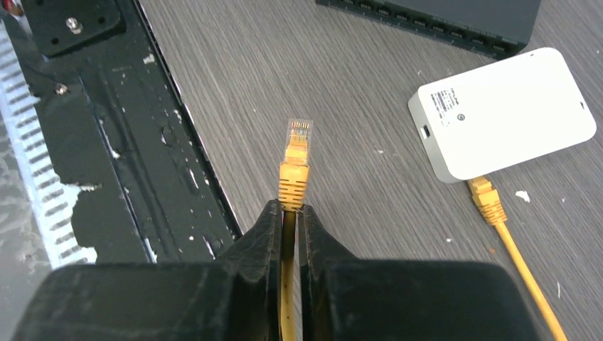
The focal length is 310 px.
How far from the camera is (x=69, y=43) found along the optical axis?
0.244m

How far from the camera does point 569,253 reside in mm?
207

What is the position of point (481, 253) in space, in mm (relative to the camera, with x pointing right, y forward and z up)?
(126, 209, -54)

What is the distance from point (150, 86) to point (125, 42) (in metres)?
0.047

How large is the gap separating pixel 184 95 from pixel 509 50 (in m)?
0.246

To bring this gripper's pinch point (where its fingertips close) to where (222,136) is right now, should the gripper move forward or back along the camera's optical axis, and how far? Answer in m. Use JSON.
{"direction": "forward", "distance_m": 0.083}

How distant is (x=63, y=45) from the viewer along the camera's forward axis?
0.243 m

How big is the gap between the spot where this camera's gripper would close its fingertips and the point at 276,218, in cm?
3.1

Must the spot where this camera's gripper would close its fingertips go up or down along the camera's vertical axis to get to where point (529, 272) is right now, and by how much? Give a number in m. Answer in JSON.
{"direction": "down", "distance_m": 0.046}

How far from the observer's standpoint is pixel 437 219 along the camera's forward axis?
21.5 centimetres

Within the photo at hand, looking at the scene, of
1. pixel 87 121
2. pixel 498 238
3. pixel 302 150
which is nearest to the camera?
pixel 302 150

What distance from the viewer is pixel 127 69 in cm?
24.5

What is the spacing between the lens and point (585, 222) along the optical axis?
210 millimetres

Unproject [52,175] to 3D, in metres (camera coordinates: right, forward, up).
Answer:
(-0.184, 0.228, -0.001)

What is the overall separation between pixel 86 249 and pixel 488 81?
0.304 meters

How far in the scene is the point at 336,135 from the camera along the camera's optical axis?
0.229 meters

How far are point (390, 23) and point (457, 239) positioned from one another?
0.562 ft

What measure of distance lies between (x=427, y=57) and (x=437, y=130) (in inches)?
2.81

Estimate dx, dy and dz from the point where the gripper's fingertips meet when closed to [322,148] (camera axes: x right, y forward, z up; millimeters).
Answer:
(21, 78, 37)

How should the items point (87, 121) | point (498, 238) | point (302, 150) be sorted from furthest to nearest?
point (87, 121), point (498, 238), point (302, 150)

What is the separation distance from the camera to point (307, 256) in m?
0.084

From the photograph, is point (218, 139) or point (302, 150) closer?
point (302, 150)

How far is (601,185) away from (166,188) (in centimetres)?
31.0

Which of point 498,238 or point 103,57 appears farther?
point 103,57

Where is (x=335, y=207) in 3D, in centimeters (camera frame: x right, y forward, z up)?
(2.7, 21.9, -2.4)

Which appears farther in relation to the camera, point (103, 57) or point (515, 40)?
point (103, 57)

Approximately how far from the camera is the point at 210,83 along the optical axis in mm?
241
